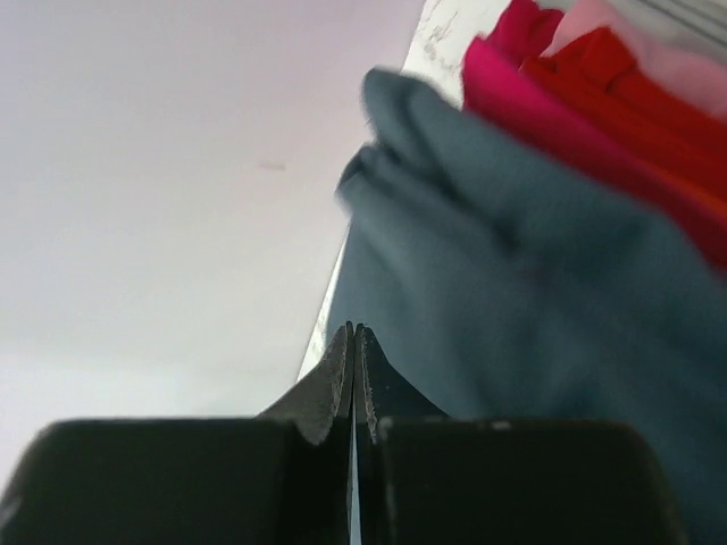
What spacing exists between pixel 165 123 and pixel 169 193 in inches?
2.19

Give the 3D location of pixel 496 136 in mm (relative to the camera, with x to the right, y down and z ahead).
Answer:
(40, -41, 131)

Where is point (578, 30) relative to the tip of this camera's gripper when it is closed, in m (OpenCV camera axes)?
(0.078, -0.106, 0.005)

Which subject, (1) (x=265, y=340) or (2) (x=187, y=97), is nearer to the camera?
(2) (x=187, y=97)

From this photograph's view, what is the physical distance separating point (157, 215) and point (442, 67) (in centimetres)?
22.4

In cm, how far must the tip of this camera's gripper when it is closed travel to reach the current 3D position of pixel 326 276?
31.2

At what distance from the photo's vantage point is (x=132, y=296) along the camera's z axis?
37.9 centimetres

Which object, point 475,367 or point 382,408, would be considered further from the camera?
point 475,367

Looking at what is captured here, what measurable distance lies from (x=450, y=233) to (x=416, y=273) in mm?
18

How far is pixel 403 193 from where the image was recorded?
0.151m

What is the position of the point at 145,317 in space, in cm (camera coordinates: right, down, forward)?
(-19.8, 4.0, 40.5)

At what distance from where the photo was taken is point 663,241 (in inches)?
4.33

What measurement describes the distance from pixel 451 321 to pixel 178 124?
0.229 meters

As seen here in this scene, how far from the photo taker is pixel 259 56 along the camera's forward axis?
0.266m

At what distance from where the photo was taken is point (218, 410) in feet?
1.966

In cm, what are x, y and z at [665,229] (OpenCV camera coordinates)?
(7.6, -1.1, 10.9)

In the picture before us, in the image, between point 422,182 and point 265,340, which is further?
point 265,340

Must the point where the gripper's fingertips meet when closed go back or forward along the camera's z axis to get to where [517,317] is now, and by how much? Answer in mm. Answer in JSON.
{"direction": "back", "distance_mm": 20}

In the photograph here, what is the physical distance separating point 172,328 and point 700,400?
420 millimetres

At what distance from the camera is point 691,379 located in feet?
0.352

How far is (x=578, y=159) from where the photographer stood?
123mm

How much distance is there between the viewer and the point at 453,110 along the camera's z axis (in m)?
0.142

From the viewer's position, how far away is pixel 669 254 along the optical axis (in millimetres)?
109

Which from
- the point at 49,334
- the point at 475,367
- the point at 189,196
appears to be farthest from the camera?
the point at 49,334

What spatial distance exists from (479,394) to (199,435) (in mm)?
120

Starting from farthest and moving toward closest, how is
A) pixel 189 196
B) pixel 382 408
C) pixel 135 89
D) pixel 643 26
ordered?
pixel 189 196 > pixel 135 89 > pixel 643 26 > pixel 382 408

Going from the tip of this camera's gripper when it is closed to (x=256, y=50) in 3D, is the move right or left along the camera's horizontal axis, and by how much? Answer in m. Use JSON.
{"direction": "left", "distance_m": 0.061}
